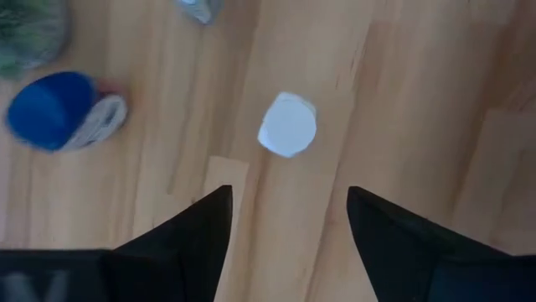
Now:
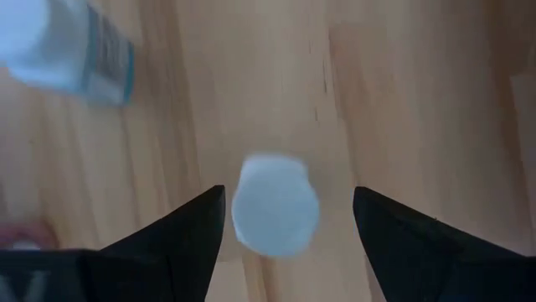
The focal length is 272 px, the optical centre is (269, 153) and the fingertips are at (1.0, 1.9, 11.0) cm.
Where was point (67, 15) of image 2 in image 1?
out of view
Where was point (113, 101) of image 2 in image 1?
[202, 18]
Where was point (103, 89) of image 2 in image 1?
[202, 9]
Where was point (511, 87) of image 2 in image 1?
[485, 116]
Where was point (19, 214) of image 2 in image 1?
[114, 75]
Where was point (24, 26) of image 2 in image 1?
out of view
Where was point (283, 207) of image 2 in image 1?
[295, 125]
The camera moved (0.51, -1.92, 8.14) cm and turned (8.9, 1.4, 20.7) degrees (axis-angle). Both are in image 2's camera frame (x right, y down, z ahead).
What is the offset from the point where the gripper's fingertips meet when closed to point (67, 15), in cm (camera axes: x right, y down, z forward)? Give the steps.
In image 1: out of view, so can't triangulate
Estimated depth ≈ 12.5 cm
Right of the camera = (x - centre x) × depth / focal length = (67 - 269) × 12.5 / 272 = -9.3 cm
Down from the camera = (y - centre y) × depth / focal length = (15 - 153) × 12.5 / 272 = -6.3 cm
From the fingertips = (right, down, depth) - fingertips = (-9.3, -6.3, 12.5) - (1.0, 1.9, 11.0) = (-10.3, -8.2, 1.5) cm
Between the fingers? no
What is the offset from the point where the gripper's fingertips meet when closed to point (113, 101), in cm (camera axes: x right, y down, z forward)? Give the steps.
In image 1: (202, 18)
Lens distortion: small
Corrected for the turn = (202, 18) rotated by (-8.9, -1.4, -20.7) degrees = (165, 97)
Disparity in x = 165 - 113 = 52 px
Pixels from centre = 165 - 269 = -104 px
Depth = (focal length × move right - pixels from centre × move ahead) / disparity = (272 × 0.51 - (-104) × 8.14) / 52 = (138.72 - (-846.56)) / 52 = 985.28 / 52 = 18.9 cm
Right of the camera = (x - centre x) × depth / focal length = (113 - 269) × 18.9 / 272 = -10.8 cm
Down from the camera = (y - centre y) × depth / focal length = (101 - 153) × 18.9 / 272 = -3.6 cm
From the fingertips = (right, down, depth) - fingertips = (-10.8, -3.6, 18.9) - (1.0, 1.9, 11.0) = (-11.8, -5.5, 7.9) cm
Between the fingers? no
